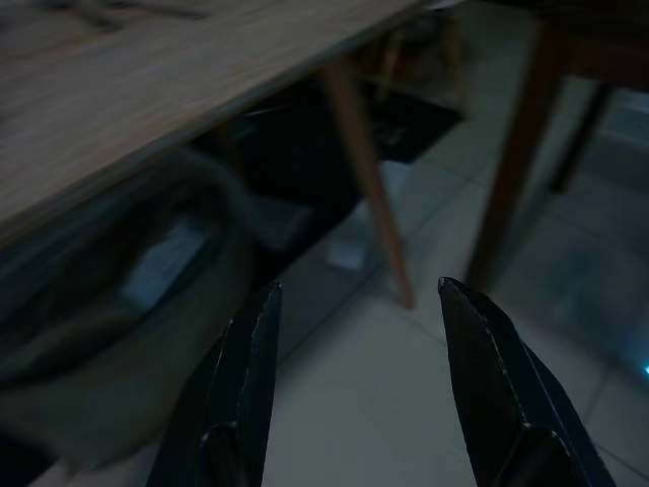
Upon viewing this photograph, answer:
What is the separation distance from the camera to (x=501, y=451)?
7.3 centimetres

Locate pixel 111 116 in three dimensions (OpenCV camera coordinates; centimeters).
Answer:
(-17.0, -9.8, 32.2)

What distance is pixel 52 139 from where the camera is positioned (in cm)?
30.6

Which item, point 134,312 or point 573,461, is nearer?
point 573,461

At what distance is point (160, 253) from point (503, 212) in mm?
569

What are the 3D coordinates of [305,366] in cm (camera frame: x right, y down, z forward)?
(-5.0, 27.8, 91.9)

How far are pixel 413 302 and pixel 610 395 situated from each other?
17.02 inches

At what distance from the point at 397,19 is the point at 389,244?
19.49 inches

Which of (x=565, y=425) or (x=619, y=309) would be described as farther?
(x=619, y=309)

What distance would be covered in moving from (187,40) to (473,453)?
18.14 inches

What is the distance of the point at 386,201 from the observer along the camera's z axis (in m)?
0.795

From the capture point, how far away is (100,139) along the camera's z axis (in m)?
0.298

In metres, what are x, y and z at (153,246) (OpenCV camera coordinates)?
(-0.256, 0.007, 0.606)

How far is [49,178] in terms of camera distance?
0.270 m

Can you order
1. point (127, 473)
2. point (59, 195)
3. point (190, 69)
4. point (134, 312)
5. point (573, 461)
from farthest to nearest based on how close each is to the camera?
point (127, 473) → point (134, 312) → point (190, 69) → point (59, 195) → point (573, 461)

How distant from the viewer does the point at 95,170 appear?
273 mm

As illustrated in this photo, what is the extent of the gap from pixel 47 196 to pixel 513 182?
64.1 centimetres

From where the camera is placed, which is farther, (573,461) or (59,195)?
(59,195)

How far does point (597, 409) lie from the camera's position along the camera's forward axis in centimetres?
81.0

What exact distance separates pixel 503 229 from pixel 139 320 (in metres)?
0.624

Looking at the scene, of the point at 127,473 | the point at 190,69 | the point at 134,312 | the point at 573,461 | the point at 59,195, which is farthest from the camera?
the point at 127,473

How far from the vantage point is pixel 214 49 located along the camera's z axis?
1.312ft

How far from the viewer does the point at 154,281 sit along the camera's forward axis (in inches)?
23.77
